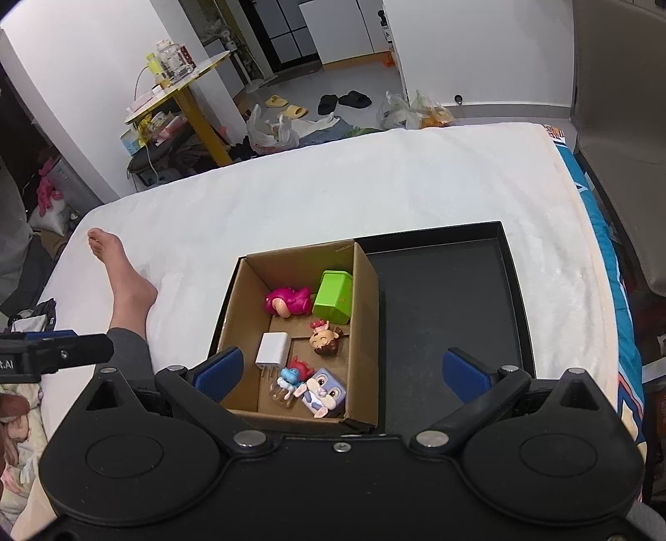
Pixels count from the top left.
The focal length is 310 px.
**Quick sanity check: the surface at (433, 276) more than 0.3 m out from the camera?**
yep

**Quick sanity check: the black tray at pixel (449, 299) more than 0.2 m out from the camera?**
yep

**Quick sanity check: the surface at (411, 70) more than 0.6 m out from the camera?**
yep

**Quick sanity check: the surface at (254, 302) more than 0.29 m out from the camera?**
yep

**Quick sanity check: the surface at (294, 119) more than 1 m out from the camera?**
yep

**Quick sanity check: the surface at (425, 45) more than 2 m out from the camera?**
nope

